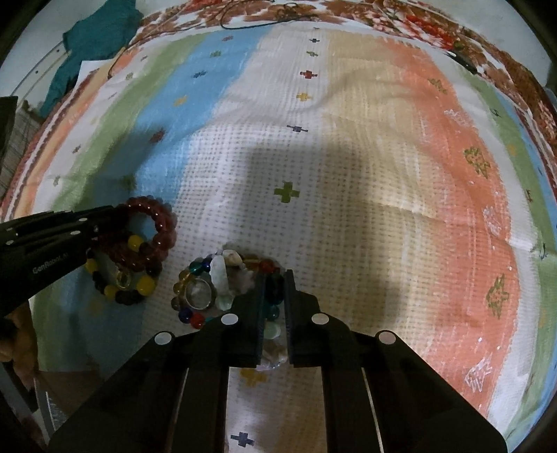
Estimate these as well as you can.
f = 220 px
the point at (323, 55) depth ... 21 centimeters
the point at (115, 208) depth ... 13 centimeters
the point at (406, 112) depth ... 16 centimeters
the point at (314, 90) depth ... 18 centimeters
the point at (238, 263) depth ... 12 centimeters
